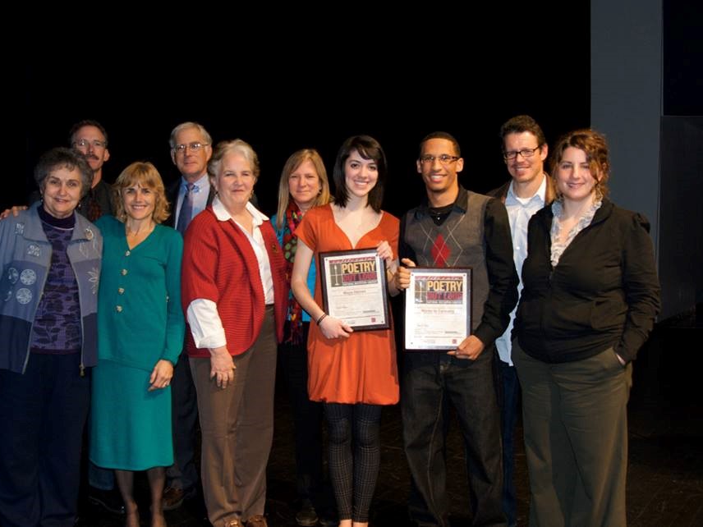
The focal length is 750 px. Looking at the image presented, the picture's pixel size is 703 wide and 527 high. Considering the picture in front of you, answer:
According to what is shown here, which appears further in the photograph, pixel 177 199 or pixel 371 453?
pixel 177 199

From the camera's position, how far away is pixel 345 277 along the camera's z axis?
315 cm

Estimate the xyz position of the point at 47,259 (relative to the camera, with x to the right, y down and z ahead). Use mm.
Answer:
(-1254, -15, 3085)

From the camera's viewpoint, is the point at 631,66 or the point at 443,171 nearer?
the point at 443,171

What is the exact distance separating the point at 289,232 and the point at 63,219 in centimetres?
105

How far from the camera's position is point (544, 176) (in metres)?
3.38

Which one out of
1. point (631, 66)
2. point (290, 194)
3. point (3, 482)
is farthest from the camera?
point (631, 66)

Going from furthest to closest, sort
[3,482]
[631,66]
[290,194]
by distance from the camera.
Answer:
[631,66] → [290,194] → [3,482]

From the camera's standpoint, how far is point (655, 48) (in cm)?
1003

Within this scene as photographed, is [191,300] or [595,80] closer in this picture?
[191,300]

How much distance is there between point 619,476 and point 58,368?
7.49 ft

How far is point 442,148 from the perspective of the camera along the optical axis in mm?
3152

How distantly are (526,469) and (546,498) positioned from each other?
1.31 meters

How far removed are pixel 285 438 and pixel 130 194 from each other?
91.3 inches

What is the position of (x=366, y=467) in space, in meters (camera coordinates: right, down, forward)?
(0.06, 0.87, 3.22)

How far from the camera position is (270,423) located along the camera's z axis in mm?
3447

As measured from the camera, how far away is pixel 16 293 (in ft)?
9.96

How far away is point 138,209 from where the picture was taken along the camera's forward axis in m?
3.26

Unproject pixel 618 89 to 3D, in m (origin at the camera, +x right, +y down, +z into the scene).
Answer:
(3.68, -2.40, 10.42)

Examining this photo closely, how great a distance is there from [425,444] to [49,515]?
1.65m

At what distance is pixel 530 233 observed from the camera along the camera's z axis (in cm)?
302

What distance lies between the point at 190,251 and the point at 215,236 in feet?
0.43

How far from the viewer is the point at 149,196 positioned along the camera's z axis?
129 inches
